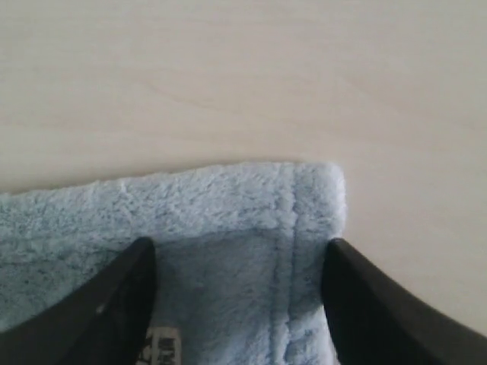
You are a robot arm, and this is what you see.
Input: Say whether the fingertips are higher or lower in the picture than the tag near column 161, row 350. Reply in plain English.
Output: The fingertips are higher in the picture.
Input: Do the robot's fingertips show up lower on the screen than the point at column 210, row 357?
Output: No.
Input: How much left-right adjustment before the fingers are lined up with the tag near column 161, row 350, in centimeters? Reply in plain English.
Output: Seen from the wrist camera, the tag near column 161, row 350 is offset from the fingertips by 2.5 cm left.
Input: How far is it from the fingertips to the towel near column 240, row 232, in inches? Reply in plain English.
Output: Straight-line range from the fingertips to the towel near column 240, row 232: 0.4 in.
